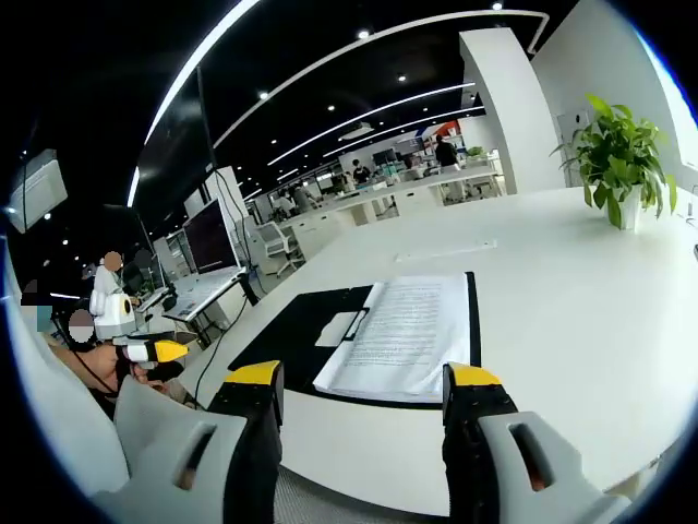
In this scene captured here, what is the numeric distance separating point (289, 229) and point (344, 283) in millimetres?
3104

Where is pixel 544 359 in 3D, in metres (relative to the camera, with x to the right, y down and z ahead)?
(0.229, 0.114, 0.198)

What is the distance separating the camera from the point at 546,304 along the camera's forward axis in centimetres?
27.4

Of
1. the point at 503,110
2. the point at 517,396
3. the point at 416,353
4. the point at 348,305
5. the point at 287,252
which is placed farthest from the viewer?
the point at 287,252

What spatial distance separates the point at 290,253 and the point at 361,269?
3.052m

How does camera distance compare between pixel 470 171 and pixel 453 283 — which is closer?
pixel 453 283

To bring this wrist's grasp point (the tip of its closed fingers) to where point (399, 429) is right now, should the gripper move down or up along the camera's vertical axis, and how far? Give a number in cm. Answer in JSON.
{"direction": "down", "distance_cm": 11.8}

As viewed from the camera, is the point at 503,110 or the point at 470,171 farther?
the point at 470,171

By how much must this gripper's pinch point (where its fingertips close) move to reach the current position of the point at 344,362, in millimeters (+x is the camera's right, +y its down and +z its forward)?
(-26, 84, 204)

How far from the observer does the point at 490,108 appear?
1987 millimetres

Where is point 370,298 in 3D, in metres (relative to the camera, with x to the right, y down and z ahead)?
(0.024, 0.067, 0.489)

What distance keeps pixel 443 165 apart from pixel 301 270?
4.332m

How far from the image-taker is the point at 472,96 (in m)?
4.444

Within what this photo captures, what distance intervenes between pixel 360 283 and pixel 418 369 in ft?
1.182

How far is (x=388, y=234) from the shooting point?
3.196ft

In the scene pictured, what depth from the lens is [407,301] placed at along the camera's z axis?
42.1cm

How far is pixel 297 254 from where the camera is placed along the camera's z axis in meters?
3.607

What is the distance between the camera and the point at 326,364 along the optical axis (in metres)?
0.339

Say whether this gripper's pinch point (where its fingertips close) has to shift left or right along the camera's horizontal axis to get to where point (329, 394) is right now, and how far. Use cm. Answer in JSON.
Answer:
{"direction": "left", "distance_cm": 4.5}

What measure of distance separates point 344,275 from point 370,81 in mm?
4158

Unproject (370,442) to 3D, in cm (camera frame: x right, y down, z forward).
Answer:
(1.3, 19.4, 20.1)

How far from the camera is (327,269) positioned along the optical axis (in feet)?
2.680

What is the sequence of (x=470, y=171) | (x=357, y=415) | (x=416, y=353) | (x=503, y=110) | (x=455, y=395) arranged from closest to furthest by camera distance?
(x=455, y=395) → (x=357, y=415) → (x=416, y=353) → (x=503, y=110) → (x=470, y=171)

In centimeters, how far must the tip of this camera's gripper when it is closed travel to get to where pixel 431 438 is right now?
14.8

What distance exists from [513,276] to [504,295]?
0.215 ft

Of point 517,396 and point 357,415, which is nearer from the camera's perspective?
point 517,396

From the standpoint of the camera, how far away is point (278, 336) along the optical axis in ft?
1.596
